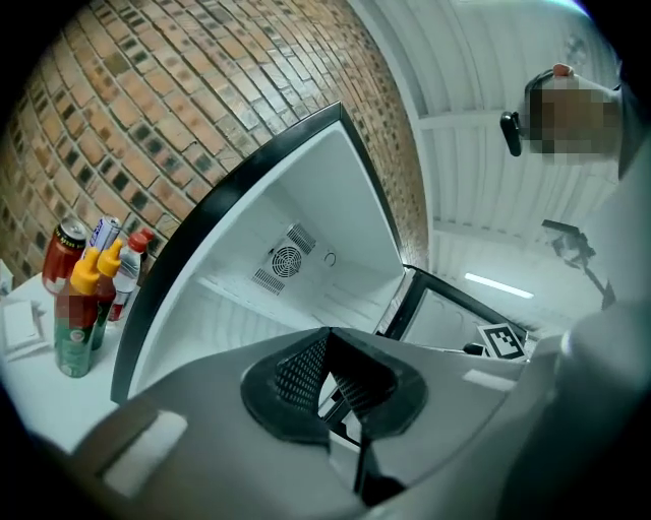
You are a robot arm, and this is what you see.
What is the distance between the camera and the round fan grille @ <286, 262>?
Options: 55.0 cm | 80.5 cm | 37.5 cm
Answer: 37.5 cm
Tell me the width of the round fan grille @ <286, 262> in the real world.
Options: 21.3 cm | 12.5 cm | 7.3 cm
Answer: 7.3 cm
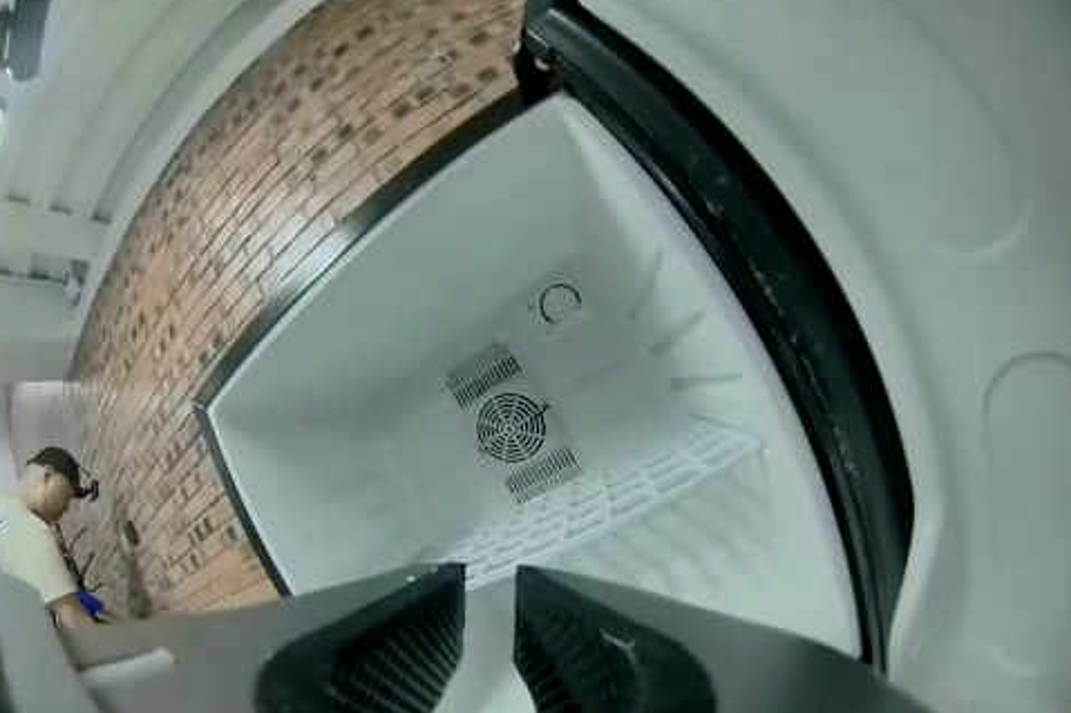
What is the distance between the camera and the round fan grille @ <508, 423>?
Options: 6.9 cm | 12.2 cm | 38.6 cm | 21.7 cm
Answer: 38.6 cm
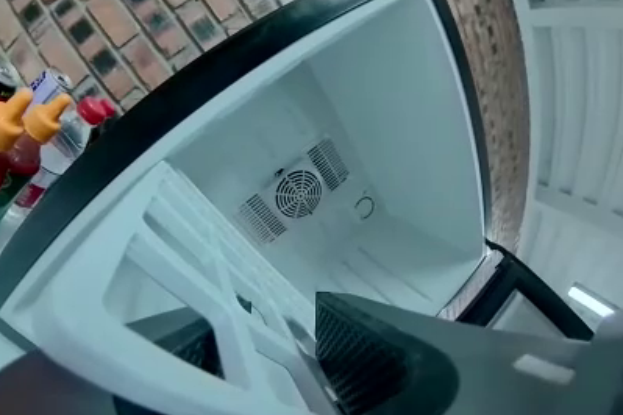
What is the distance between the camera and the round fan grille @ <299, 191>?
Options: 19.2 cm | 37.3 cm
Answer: 37.3 cm
